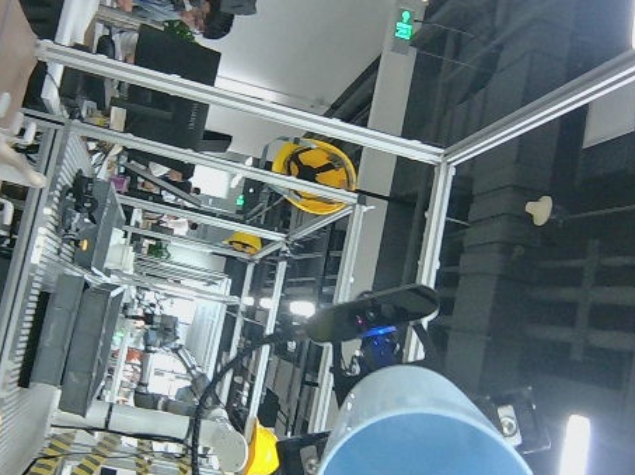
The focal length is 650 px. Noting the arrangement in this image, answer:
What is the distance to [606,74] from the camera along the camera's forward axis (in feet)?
3.357

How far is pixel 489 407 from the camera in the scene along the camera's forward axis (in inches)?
14.84

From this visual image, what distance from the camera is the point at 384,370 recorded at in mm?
329

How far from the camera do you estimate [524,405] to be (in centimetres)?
38.0

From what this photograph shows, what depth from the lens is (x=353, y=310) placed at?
0.465 meters

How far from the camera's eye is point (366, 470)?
317 millimetres

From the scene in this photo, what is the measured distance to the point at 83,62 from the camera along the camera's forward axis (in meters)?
1.233

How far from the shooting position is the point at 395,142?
1.461 metres
